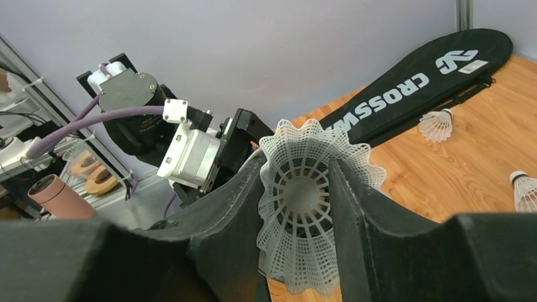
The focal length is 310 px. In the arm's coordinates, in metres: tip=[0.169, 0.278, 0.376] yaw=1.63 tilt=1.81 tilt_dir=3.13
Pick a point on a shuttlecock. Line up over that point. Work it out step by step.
Shuttlecock: pixel (304, 202)
Going straight down, the gripper lands at: (288, 165)
Offset right in the picture ≈ 0.003 m
Offset up in the picture ≈ -0.011 m
Picture right, in the arm's axes = (cos(yaw), sin(yaw)) = (cos(1.63), sin(1.63)) = (-0.059, 0.998)
Picture up, in the arm's axes = (-sin(yaw), cos(yaw)) = (-0.998, -0.059)
Move = offset right × picture right + offset up × picture up = 0.003 × (-0.059, 0.998) + (-0.011) × (-0.998, -0.059) = (0.011, 0.004) m
Goal = tip + move = (0.169, 0.278) + (0.011, 0.004) = (0.180, 0.282) m
Length of the move = √(0.011² + 0.004²) = 0.012 m
Lined up to begin with (within 0.02 m)? 0.012 < 0.02, so yes
